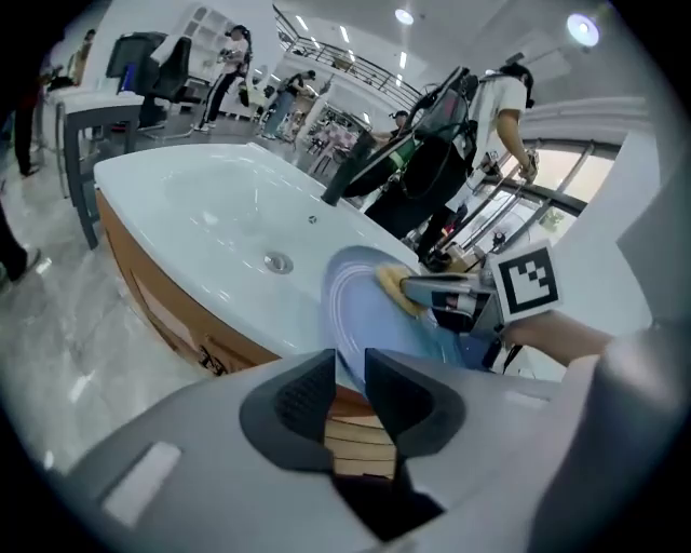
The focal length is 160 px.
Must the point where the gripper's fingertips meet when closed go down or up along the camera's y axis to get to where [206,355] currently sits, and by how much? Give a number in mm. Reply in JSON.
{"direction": "down", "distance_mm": 87}

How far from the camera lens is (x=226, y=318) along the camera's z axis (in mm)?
109

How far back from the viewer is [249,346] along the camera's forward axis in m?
0.126

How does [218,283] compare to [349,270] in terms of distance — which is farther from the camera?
[349,270]

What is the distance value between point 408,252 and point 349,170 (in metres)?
0.273

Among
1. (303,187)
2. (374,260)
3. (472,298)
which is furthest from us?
(303,187)

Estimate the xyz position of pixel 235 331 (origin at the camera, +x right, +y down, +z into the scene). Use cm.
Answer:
(-9.1, 4.8, 11.4)

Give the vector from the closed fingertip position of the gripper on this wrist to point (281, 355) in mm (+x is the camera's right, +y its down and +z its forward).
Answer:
(-62, 15, 8)

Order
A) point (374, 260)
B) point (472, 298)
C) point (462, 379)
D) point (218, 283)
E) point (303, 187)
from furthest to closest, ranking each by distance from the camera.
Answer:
1. point (303, 187)
2. point (374, 260)
3. point (472, 298)
4. point (218, 283)
5. point (462, 379)

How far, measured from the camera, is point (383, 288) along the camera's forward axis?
23.1 centimetres

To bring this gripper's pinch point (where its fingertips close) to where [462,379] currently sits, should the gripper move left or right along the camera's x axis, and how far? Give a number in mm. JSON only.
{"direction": "right", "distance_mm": 43}

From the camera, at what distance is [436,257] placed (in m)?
2.292

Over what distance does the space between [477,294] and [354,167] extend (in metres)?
0.327

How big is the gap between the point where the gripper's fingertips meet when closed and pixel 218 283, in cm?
12.5

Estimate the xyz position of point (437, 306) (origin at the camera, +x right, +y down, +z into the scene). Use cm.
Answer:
(11.5, 4.4, 19.1)

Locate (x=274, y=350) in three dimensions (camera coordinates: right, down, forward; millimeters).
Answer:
(-58, 63, 117)

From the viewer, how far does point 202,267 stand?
0.116 metres

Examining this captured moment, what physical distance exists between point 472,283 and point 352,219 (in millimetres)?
298

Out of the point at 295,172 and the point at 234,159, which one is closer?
the point at 234,159

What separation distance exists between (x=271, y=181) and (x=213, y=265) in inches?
10.44

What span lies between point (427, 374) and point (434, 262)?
8.513 ft

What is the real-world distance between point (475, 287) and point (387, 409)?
0.545 ft

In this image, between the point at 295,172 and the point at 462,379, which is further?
the point at 295,172

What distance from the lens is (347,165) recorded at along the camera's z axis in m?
0.313

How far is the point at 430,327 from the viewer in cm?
22.3

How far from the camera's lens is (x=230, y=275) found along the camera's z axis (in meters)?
0.129

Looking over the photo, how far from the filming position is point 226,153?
263 millimetres
